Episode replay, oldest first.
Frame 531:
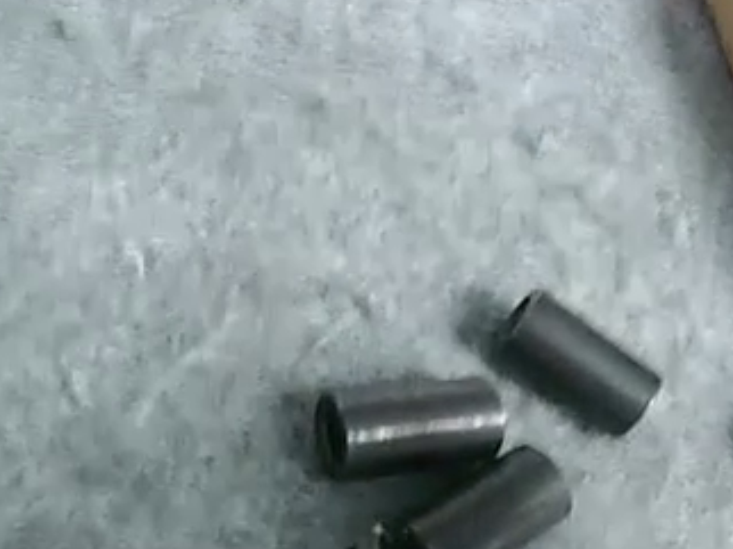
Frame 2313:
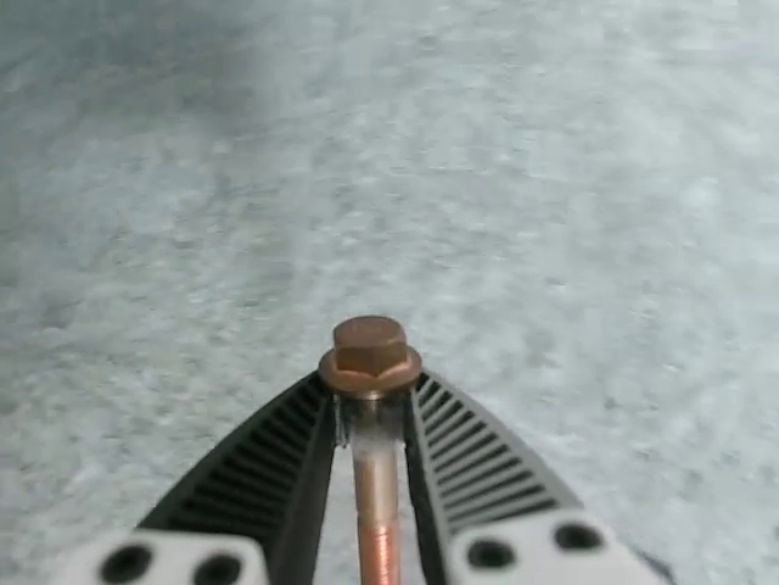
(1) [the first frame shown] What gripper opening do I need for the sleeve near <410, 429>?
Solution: 1.7 centimeters
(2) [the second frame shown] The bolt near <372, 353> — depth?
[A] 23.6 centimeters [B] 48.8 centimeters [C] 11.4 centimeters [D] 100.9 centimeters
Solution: C
